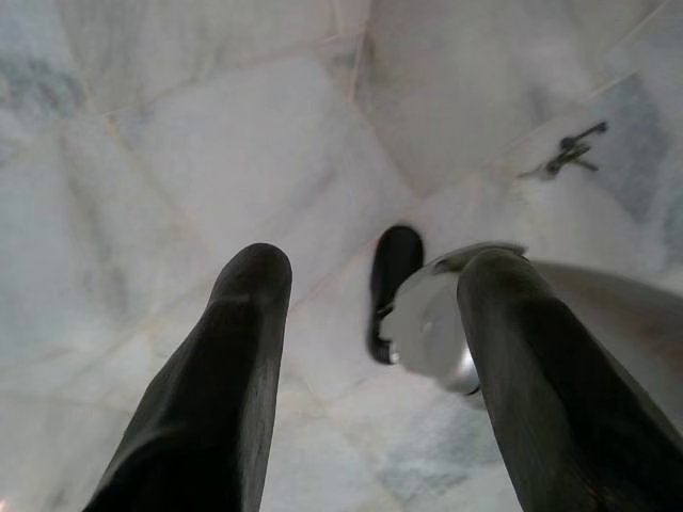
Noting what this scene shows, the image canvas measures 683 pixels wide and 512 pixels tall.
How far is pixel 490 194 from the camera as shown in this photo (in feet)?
2.04

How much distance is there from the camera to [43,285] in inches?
25.60

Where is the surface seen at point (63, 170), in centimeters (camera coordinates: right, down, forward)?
(-40.9, -12.2, 63.0)

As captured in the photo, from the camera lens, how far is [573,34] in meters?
0.60

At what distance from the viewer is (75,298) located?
0.65 meters

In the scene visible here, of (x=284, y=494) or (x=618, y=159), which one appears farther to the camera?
(x=284, y=494)

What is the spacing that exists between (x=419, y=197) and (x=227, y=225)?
280mm

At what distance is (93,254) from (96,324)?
4.22 inches

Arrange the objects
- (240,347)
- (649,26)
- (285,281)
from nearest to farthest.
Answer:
(240,347), (285,281), (649,26)

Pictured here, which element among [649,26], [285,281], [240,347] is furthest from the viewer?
[649,26]

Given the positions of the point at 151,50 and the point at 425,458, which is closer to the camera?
the point at 151,50

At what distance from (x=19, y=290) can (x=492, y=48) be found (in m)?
0.78

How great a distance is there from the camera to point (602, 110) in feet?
2.00

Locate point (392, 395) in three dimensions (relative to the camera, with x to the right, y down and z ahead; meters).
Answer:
(0.072, 0.212, 0.651)

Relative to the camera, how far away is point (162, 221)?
2.078ft

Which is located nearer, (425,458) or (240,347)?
(240,347)

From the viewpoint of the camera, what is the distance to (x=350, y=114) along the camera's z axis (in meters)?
0.61

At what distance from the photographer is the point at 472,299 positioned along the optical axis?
0.316ft

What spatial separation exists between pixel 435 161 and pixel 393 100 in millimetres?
105

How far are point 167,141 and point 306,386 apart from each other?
413 mm

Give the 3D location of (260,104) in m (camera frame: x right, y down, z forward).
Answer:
(-0.118, -0.212, 0.614)

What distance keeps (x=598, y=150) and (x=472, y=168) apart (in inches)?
7.13

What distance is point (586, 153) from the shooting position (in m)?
0.62
